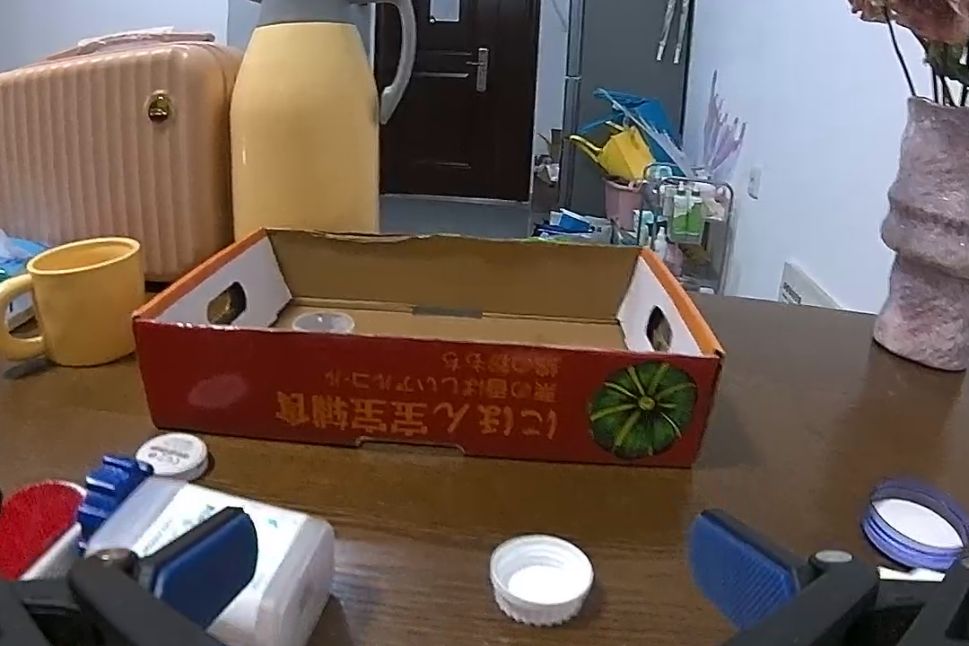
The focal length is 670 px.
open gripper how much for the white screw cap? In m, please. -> roughly 0.042m
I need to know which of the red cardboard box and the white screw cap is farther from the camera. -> the red cardboard box
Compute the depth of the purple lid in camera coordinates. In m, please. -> roughly 0.299m
